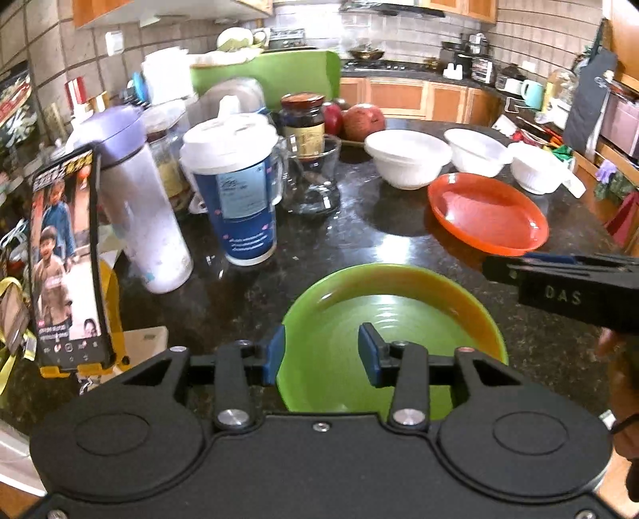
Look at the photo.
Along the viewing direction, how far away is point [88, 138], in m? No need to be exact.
It's 0.17 m away.

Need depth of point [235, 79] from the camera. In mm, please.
I'd estimate 516 mm.

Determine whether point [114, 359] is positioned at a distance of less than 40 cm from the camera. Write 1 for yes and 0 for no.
1

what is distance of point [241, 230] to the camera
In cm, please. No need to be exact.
That's 29 cm.

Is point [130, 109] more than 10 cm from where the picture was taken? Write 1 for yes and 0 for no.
1

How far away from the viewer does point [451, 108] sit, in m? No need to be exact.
Looks like 2.37 m.

